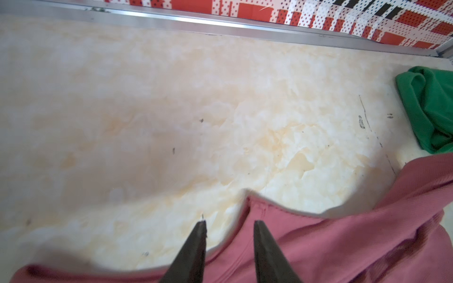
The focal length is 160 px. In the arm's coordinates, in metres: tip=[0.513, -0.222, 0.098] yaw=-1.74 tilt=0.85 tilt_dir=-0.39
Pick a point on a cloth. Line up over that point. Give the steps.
Cloth: pixel (390, 244)
Going straight down, the gripper lands at: (209, 219)
Offset right in the image ≈ 0.200 m
Offset up in the image ≈ -0.028 m
Image right, in the arm's axes = (cos(yaw), sin(yaw)) = (cos(-1.74), sin(-1.74)) = (-0.168, -0.986)
Image up, in the arm's axes = (-sin(yaw), cos(yaw)) = (0.986, -0.168)
Move = offset right · image right + offset up · image up = 0.200 · (-0.168, -0.986) + (-0.028) · (0.986, -0.168) = (-0.061, -0.192) m
Goal = tip + move = (0.513, -0.222) + (-0.061, -0.192) = (0.452, -0.414) m
Length of the move = √((-0.061)² + (-0.192)²) = 0.201 m
Lined up to begin with (within 0.02 m)? 0.201 ≥ 0.02, so no
